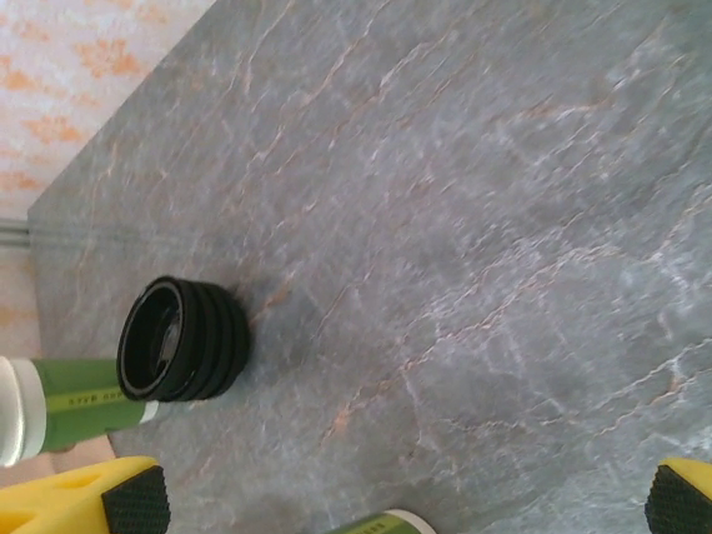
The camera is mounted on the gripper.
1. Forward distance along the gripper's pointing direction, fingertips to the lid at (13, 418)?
0.212 m
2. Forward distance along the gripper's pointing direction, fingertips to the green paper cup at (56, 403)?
0.237 m
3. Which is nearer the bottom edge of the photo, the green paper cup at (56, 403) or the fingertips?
the fingertips
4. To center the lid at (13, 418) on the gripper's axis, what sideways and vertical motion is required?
left by 0.288 m / down by 0.164 m
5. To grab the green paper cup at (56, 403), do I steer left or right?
left
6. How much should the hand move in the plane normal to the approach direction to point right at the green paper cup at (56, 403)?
left by 0.274 m / down by 0.170 m
